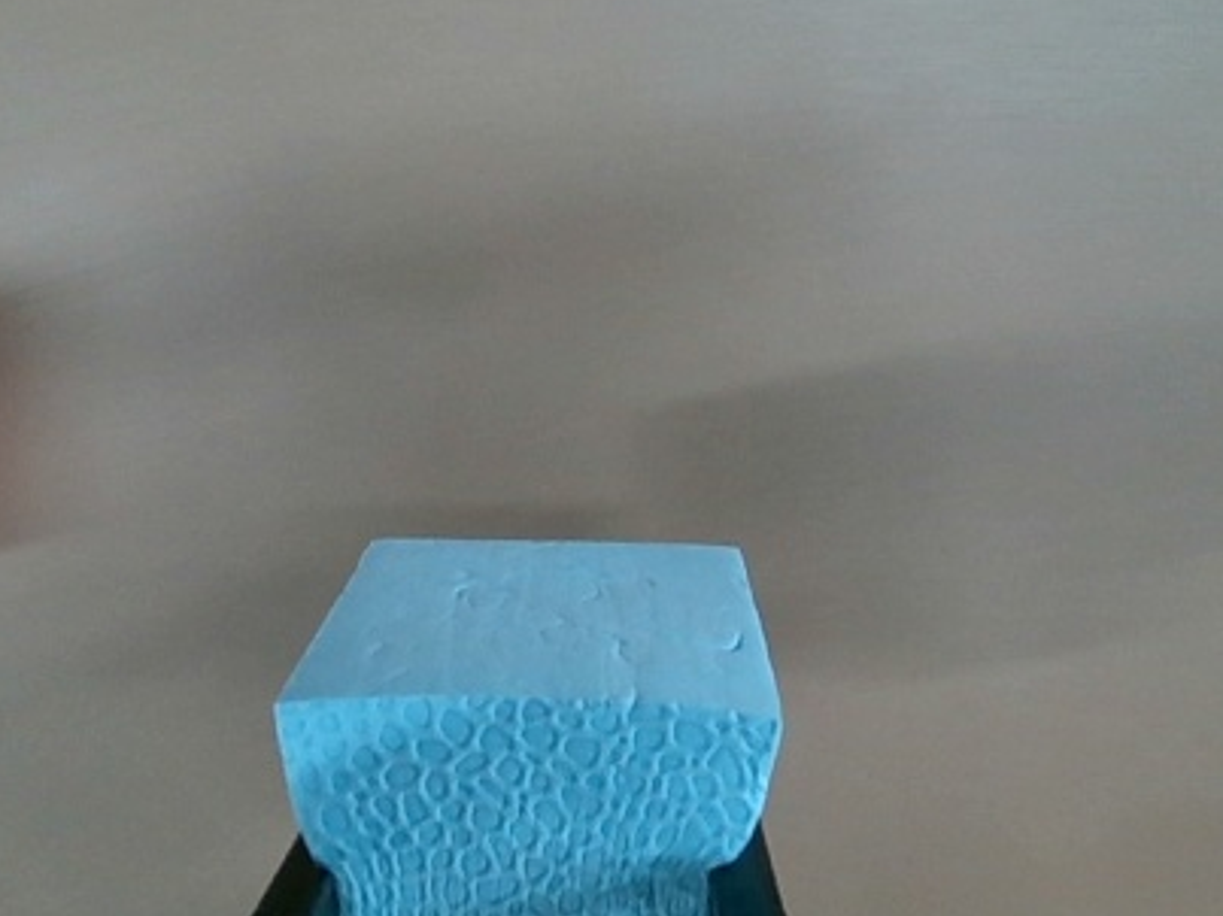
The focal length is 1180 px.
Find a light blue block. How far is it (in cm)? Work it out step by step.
Position in the image: (529, 732)
Endpoints: (305, 835), (742, 843)
Size in pixels = sqrt((742 - 305)**2 + (843 - 835)**2) = 437 px
True size ~ 5.2 cm
Distance = focal length * true size / size in pixels = 1180 * 5.2 / 437 = 14.0 cm
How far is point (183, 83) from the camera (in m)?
0.24
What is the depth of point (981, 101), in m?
0.23
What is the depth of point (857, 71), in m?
0.23
